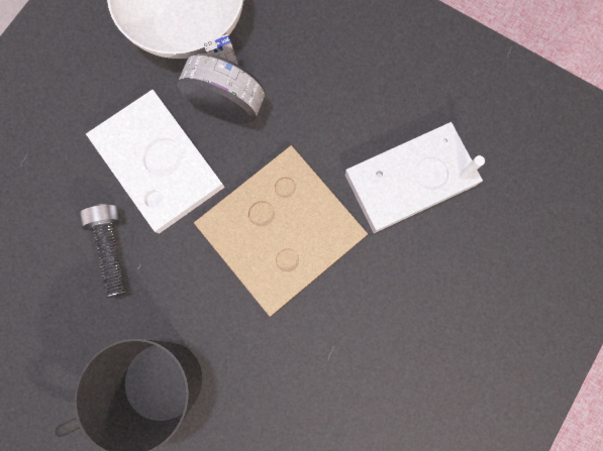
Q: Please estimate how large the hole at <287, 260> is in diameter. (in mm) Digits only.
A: 25
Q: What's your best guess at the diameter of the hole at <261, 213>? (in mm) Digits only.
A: 28
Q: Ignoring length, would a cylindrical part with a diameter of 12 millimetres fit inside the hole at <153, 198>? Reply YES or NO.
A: YES
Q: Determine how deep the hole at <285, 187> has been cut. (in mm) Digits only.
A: 4
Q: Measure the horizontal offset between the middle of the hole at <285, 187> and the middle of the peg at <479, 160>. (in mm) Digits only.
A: 190
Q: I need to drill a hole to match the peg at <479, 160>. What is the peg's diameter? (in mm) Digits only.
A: 10
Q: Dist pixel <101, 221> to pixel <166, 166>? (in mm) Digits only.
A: 88
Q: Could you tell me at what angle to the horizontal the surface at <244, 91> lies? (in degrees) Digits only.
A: 49
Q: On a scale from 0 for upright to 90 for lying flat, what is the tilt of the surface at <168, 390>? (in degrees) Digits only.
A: 90
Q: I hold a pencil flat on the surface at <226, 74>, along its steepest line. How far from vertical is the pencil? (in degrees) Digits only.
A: 72
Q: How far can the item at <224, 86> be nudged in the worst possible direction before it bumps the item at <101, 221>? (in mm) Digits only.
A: 135
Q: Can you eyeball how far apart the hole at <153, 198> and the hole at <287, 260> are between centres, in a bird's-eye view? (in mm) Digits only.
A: 157
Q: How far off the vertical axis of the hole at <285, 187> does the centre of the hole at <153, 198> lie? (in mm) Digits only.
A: 140
